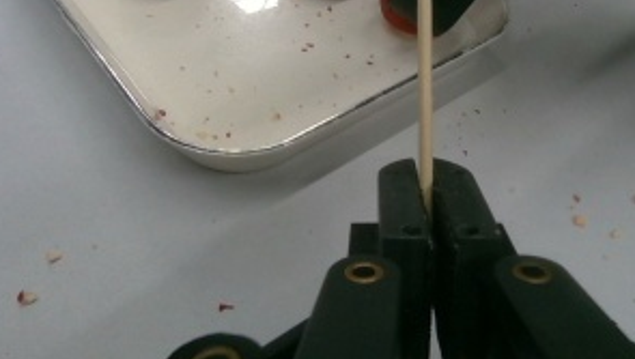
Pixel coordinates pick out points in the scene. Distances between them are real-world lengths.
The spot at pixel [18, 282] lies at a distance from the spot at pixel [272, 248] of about 6.2cm.
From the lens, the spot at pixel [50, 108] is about 15.5cm away.
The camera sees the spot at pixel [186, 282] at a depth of 12.7cm.
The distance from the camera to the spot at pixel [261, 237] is 13.6cm.
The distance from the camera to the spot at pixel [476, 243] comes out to 7.1cm.
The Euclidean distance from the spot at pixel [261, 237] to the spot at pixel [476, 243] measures 7.7cm.
